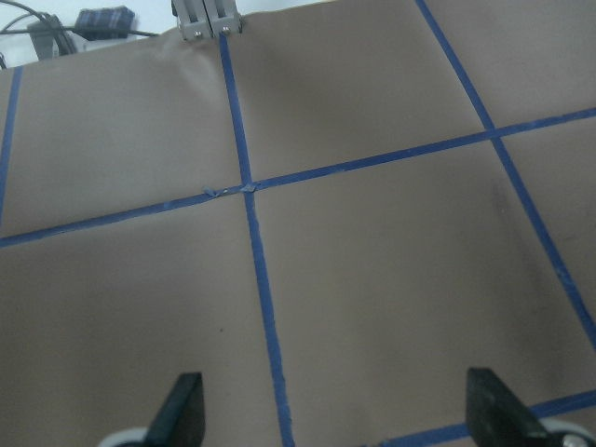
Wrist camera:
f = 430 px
[request] If I'm looking through this camera, how far away is the point at column 67, row 251? Roughly is fine. Spell it out.
[reply] Sixteen inches
[request] If I'm looking through this camera, how far away is the point at column 549, row 176? Roughly is fine. Spell it out.
[reply] Sixteen inches
[request] If I'm looking through this camera, how far away is the point at column 68, row 75? Roughly is fine. Spell it out.
[reply] Twenty inches
[request] If I'm looking through this camera, how far away is the point at column 220, row 63? Roughly is fine. Spell it out.
[reply] Nineteen inches
